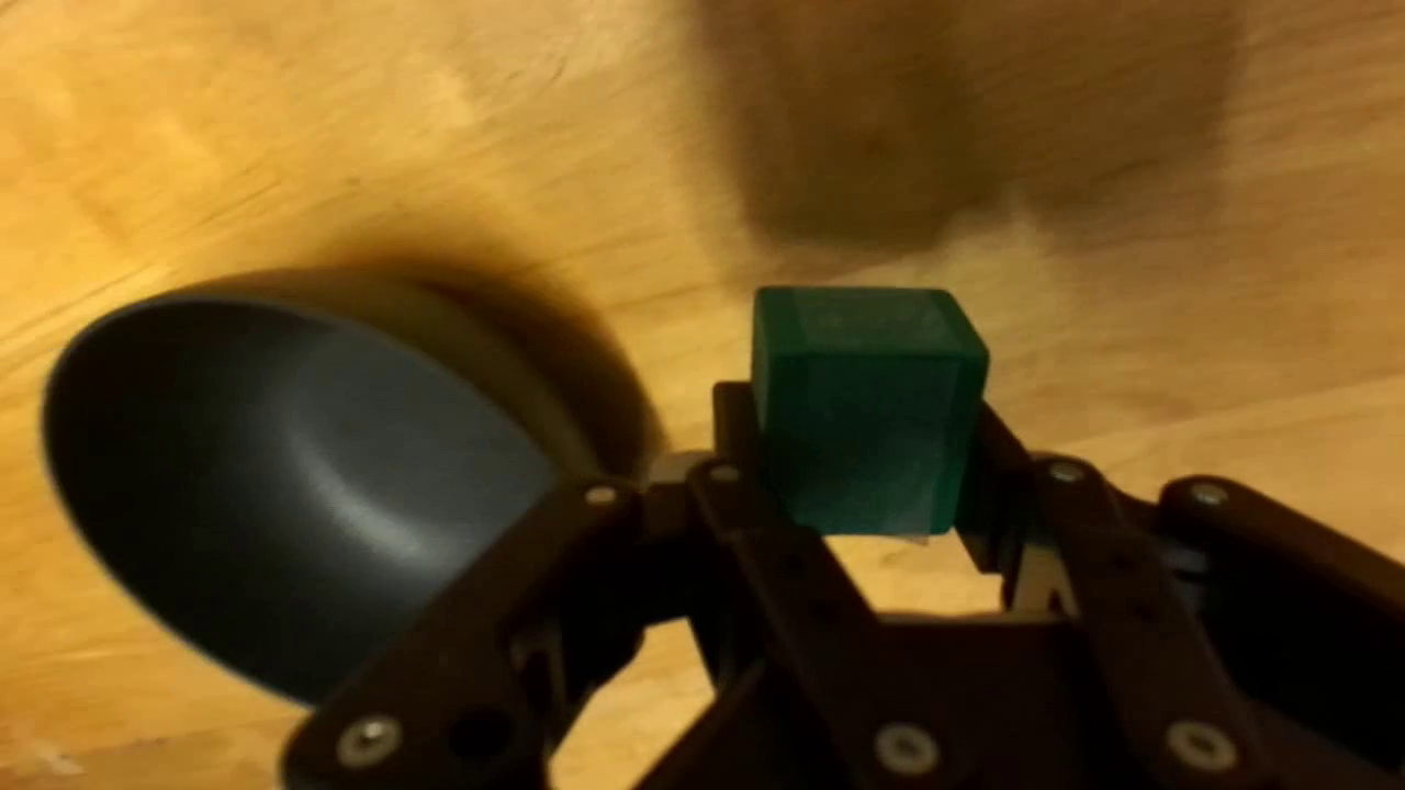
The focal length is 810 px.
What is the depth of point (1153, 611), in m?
0.087
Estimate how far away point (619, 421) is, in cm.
27.8
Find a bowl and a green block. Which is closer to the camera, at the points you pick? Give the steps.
Bowl: at (265, 462), depth ≈ 29.5 cm
Green block: at (862, 440), depth ≈ 14.1 cm
Compare the depths: 14.1 < 29.5
Closer to the camera: green block
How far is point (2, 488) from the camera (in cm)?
35.0
